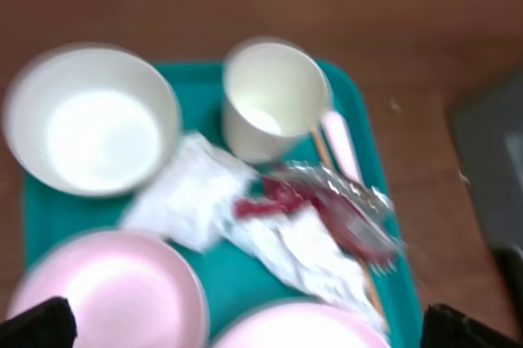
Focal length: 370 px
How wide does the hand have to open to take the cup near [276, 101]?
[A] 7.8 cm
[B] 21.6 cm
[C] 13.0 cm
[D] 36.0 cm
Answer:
A
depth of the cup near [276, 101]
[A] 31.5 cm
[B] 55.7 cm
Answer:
A
